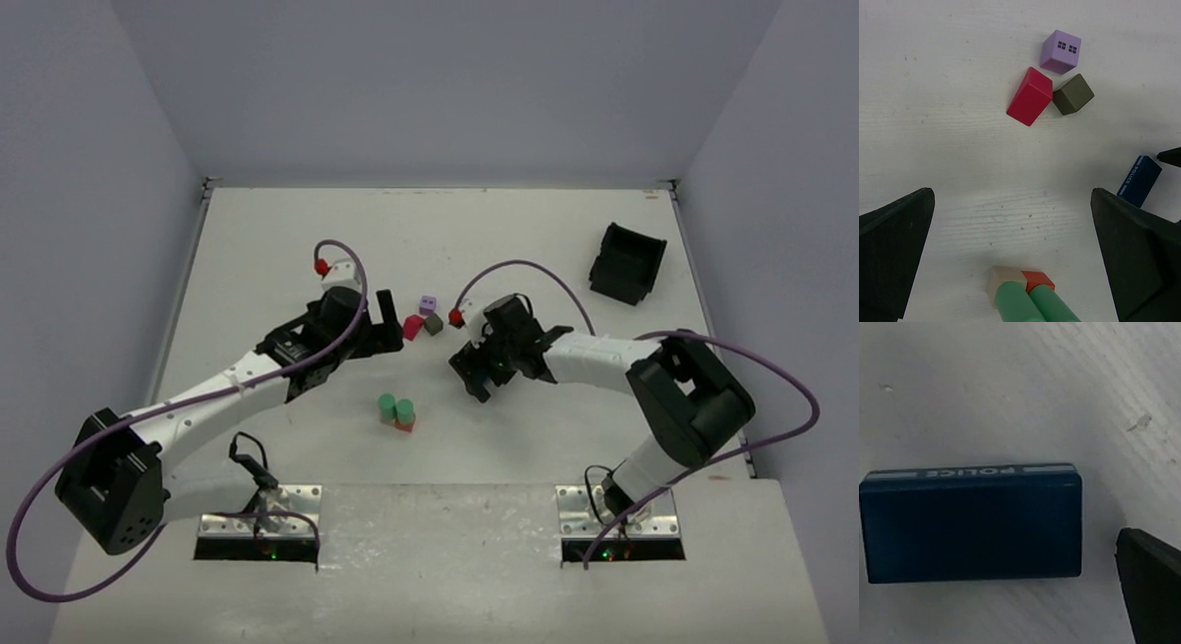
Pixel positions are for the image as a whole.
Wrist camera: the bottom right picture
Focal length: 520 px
I'm wondering whether the dark blue block at 972,524 is less wide than 1 cm. Return a boolean.
Answer:
False
what is distance of the dark blue block at 972,524 to the camera
I need it in cm. A rough figure will do.
Answer:
14
Measure the dark blue block at 972,524 for me, longest side. I need it in cm. A rough figure will do.
Answer:
6
